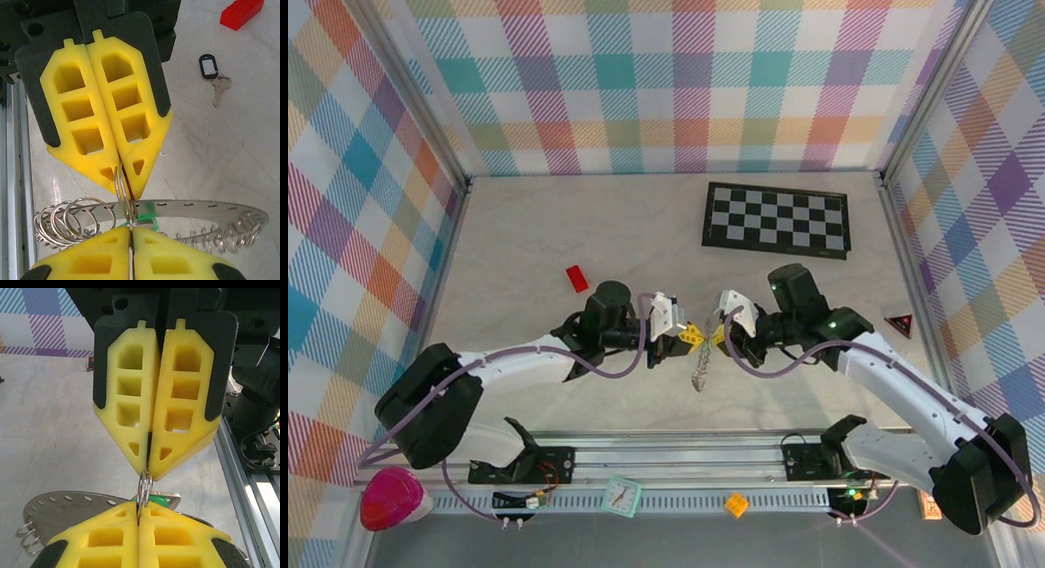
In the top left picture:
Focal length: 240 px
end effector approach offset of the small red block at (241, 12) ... 343 mm
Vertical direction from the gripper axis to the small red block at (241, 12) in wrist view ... up
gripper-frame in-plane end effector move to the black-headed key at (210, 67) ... right: 111 mm, up: 26 mm
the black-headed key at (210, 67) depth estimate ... 336 mm
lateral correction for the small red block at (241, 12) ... right: 167 mm
